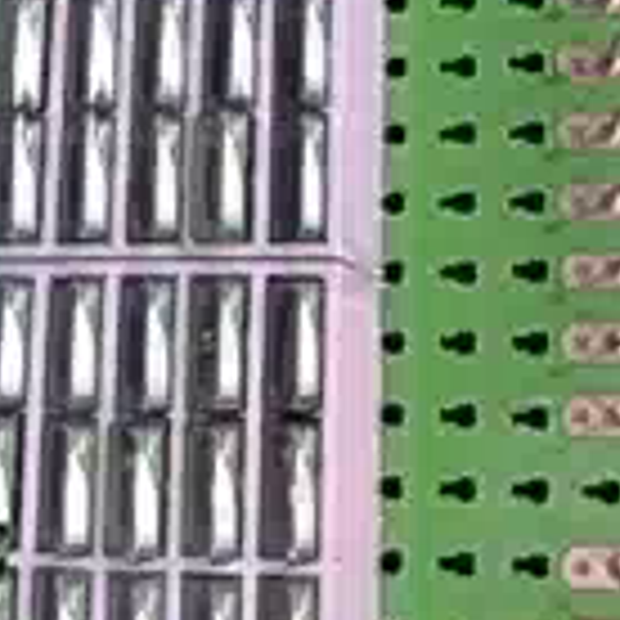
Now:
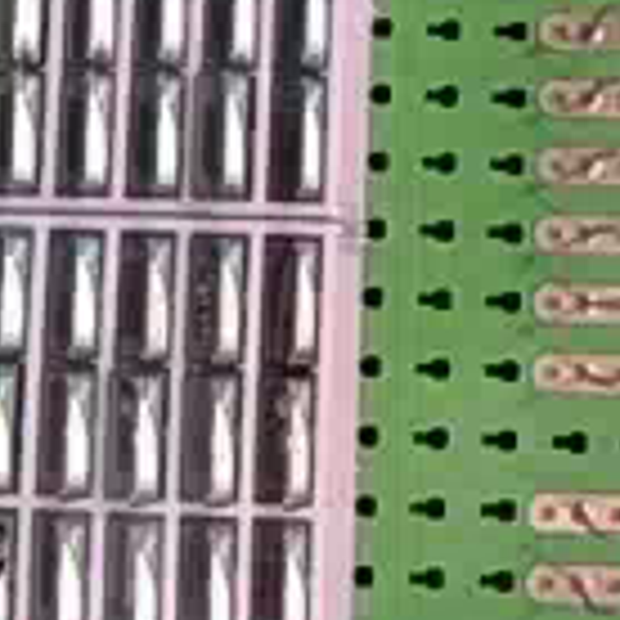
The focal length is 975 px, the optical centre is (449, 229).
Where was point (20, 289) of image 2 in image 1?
[20, 339]
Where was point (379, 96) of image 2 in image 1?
[394, 136]
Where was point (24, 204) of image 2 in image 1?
[26, 253]
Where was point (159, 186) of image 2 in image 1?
[159, 230]
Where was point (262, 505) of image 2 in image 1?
[268, 560]
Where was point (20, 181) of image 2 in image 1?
[21, 230]
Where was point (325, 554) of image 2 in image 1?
[337, 614]
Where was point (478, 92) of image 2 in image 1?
[496, 127]
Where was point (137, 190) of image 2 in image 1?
[137, 236]
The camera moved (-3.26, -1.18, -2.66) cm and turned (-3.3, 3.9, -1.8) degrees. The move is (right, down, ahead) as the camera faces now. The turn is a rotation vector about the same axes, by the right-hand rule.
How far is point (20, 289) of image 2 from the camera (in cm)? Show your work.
Same point in image 1: (20, 339)
Lens distortion: small
Corrected for the turn = (20, 339) rotated by (3.3, -3.9, 1.8) degrees = (-62, 270)
Shift in x = -62 − 20 = -82 px
Pixels from centre = -62 − 449 = -511 px
Depth = (focal length × move right − pixels from centre × move ahead) / shift = (975 × (-3.26) − (-511) × (-2.66)) / (-82) = (-3178.5 − 1359.26) / (-82) = -4537.76 / (-82) = 55.3 cm
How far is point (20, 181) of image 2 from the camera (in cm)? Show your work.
Same point in image 1: (21, 230)
Lens distortion: small
Corrected for the turn = (21, 230) rotated by (3.3, -3.9, 1.8) degrees = (-61, 158)
Shift in x = -61 − 20 = -81 px
Pixels from centre = -61 − 449 = -510 px
Depth = (focal length × move right − pixels from centre × move ahead) / shift = (975 × (-3.26) − (-510) × (-2.66)) / (-81) = (-3178.5 − 1356.6) / (-81) = -4535.1 / (-81) = 56.0 cm
